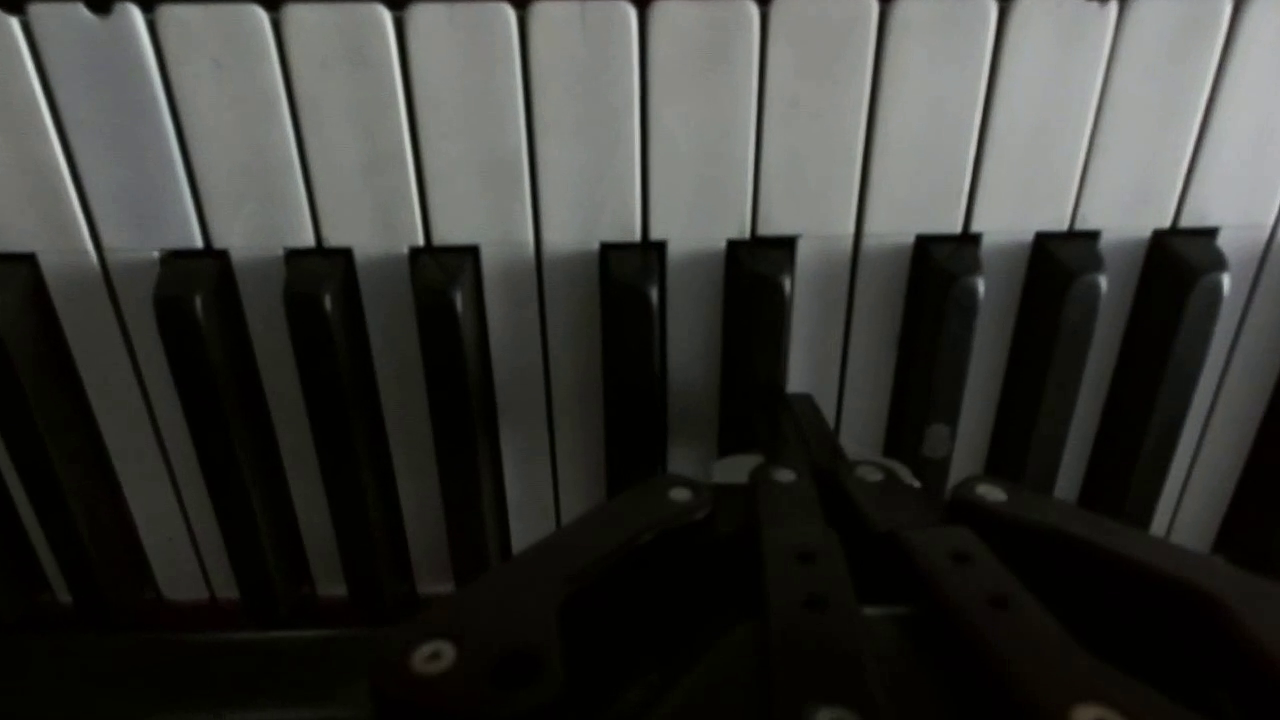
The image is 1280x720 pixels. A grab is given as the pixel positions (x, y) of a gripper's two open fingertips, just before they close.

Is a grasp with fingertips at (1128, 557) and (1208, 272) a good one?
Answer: No

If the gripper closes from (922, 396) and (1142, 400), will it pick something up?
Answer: No

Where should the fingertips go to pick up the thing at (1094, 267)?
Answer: [[998, 511], [1099, 179]]

